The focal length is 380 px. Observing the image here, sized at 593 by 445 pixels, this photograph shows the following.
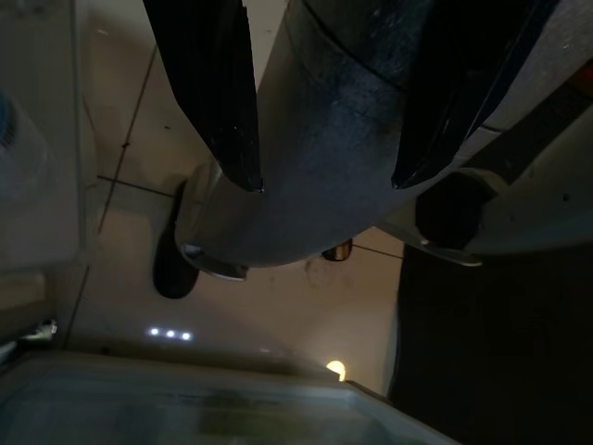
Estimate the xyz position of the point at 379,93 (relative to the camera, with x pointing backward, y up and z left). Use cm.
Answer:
(-10.2, 3.4, -2.3)

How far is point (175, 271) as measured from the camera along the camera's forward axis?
0.553 meters

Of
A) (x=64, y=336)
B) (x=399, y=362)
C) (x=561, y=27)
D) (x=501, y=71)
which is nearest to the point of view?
(x=501, y=71)

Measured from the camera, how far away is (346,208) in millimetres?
151

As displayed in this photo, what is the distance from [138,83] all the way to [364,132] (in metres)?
0.564

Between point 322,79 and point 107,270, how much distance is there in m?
0.535

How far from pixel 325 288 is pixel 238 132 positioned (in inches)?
24.43

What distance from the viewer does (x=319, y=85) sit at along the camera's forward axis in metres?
0.106

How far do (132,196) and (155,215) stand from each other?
44 mm

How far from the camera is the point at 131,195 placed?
561 mm

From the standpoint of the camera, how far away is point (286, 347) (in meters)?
0.648

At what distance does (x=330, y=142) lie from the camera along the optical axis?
0.117 meters

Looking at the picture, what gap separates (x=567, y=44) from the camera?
10.8 cm

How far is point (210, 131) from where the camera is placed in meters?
0.086

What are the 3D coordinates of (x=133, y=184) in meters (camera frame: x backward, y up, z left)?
(-0.563, 0.050, 0.245)

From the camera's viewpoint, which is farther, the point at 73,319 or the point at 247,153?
the point at 73,319

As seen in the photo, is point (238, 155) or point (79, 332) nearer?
point (238, 155)

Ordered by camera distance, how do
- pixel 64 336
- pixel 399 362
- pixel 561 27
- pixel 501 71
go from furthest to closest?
pixel 399 362 > pixel 64 336 > pixel 561 27 > pixel 501 71

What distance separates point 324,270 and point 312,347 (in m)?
0.137

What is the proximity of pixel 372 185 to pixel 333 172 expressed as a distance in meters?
0.015

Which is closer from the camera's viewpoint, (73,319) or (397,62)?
(397,62)

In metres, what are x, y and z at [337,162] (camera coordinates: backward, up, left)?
(-0.124, 0.018, -0.013)

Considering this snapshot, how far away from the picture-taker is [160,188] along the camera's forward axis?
57.8 centimetres
